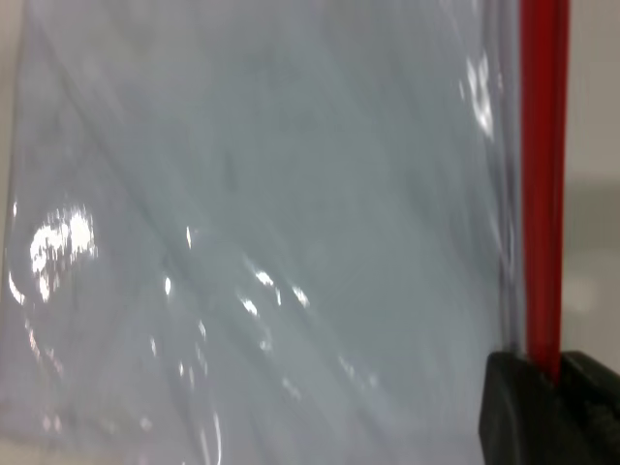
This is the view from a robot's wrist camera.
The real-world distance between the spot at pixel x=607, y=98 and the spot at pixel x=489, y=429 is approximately 11.9 centimeters.
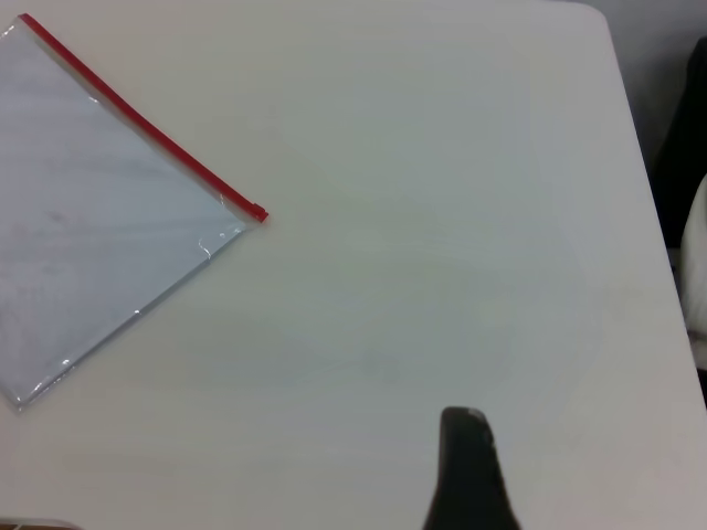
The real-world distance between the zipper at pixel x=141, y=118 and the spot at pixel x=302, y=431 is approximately 33.0 centimeters.
